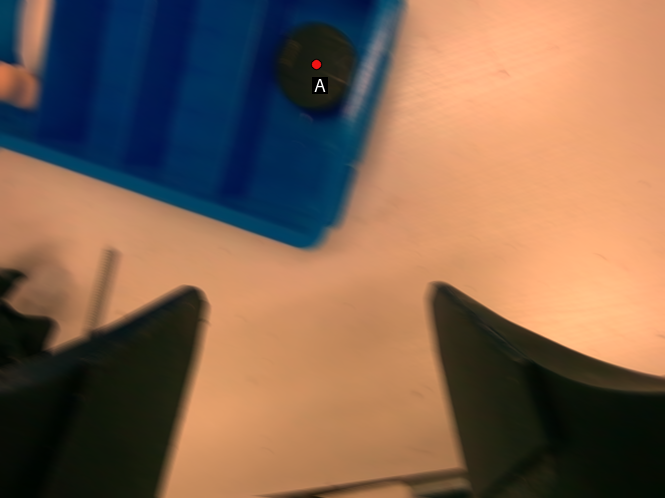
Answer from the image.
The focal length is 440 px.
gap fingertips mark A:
229mm.
